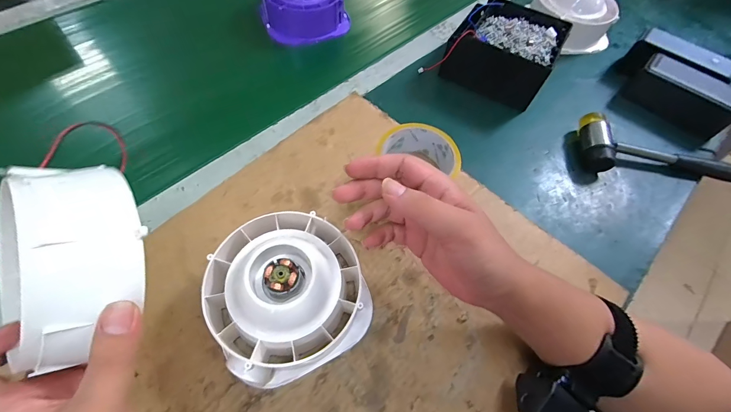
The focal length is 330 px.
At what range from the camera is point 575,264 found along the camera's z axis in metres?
0.359

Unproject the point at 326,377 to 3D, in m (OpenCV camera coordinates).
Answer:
(-0.034, 0.149, 0.289)

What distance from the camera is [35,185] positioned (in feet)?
0.606

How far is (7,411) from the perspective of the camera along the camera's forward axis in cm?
18.1

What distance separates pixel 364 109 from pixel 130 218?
1.038 ft

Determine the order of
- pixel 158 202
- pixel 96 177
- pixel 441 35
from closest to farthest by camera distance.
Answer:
pixel 96 177 → pixel 158 202 → pixel 441 35

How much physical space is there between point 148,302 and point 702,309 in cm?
156.6

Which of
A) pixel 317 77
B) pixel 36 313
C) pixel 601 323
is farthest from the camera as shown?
pixel 317 77

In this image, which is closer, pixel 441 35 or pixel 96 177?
pixel 96 177

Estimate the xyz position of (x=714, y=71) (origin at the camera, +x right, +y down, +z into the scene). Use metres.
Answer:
(0.487, -0.188, 0.468)

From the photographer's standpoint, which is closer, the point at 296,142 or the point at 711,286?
the point at 296,142

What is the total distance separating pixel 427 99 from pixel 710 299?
4.253 feet

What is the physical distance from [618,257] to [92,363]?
46.7cm

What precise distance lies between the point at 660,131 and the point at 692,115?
0.038 meters

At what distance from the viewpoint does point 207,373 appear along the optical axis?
0.286 m

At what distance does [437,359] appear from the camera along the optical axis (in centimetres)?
30.1

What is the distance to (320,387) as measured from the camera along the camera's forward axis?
285mm

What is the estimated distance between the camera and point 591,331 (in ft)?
0.803

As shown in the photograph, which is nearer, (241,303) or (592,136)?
(241,303)

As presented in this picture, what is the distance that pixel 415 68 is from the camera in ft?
1.652

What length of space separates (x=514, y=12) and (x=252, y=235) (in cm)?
49.6

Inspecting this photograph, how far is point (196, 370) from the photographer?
28.6cm

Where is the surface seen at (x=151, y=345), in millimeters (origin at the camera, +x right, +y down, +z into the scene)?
(-184, 120, 287)
